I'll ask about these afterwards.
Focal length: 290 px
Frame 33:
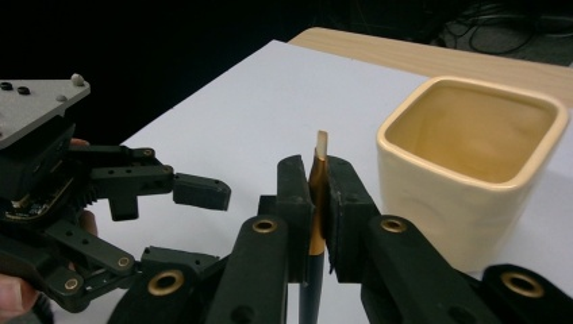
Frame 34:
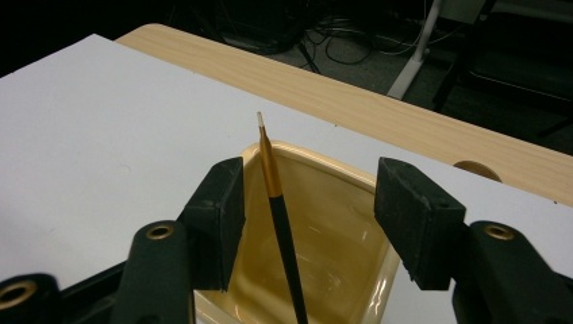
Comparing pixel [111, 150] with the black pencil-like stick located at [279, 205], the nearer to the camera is the black pencil-like stick located at [279, 205].
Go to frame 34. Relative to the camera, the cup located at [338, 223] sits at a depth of 6.6 inches.
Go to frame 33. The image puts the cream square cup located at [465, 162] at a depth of 9.4 inches.
